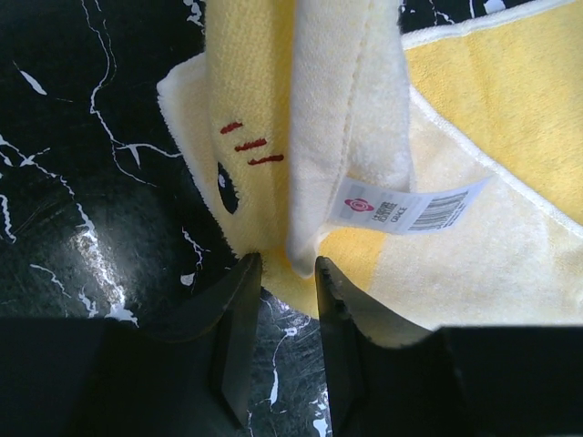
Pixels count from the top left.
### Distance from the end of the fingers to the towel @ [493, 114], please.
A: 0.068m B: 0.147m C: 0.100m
B

